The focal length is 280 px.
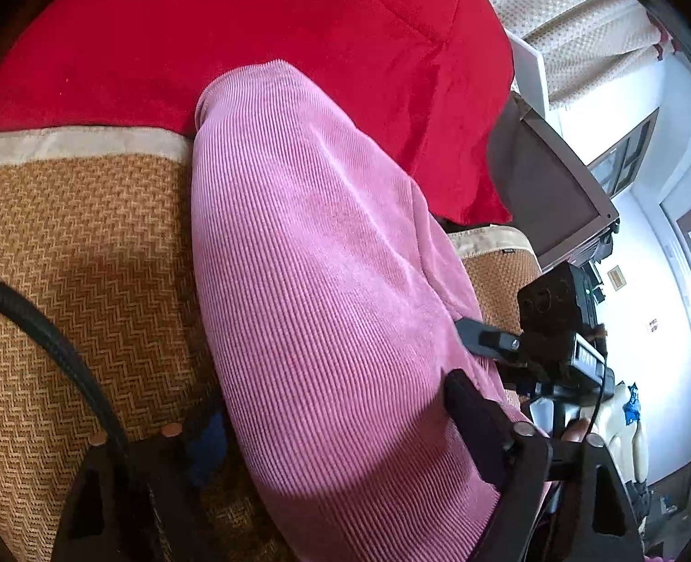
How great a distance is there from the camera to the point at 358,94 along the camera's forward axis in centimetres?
26.0

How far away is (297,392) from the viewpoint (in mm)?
79

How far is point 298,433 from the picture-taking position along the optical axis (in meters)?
0.075

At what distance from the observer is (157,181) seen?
144 millimetres

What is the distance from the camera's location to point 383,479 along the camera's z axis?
0.243ft

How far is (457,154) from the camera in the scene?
1.426 ft

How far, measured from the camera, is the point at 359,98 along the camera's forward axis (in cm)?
26.4

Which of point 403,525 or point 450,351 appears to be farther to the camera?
point 450,351

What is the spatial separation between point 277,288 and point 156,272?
81mm

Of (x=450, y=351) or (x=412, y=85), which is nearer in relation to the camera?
(x=450, y=351)

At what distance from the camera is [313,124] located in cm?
13.5

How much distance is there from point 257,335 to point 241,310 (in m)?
0.011

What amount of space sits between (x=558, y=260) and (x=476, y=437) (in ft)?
2.678

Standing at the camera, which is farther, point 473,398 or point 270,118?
point 270,118

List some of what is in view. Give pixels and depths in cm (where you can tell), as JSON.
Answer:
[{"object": "woven brown mat", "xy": [82, 256]}, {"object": "pink corduroy garment", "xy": [310, 256], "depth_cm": 9.9}, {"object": "red blanket", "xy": [255, 38]}, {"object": "dark panel", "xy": [542, 193], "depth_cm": 66.8}, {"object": "black cable", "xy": [51, 339]}]

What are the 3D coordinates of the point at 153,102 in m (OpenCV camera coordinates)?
(-0.154, -0.148, 0.151)

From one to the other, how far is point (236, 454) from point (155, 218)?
134 mm

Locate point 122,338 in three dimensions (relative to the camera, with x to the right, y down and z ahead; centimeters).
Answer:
(-10.0, 2.4, 9.3)
